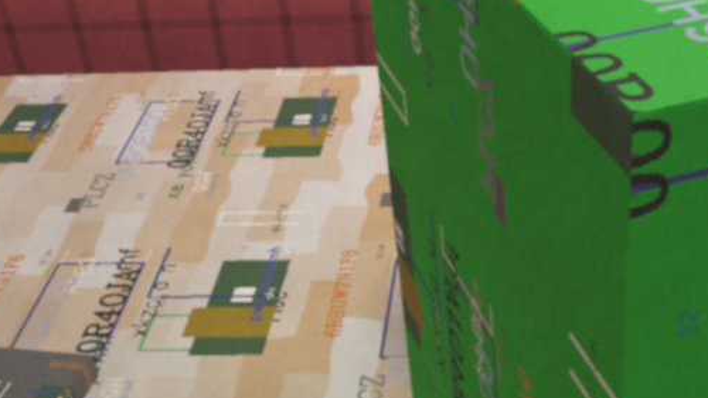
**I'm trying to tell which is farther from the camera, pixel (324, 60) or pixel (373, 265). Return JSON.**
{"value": "pixel (324, 60)"}

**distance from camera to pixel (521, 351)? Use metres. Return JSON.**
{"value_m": 0.322}

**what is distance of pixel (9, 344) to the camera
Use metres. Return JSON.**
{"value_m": 0.622}

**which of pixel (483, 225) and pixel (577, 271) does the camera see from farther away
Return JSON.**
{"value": "pixel (483, 225)"}

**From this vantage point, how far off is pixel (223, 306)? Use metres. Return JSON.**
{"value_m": 0.630}

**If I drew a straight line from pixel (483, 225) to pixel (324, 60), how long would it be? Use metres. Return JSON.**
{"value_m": 0.635}

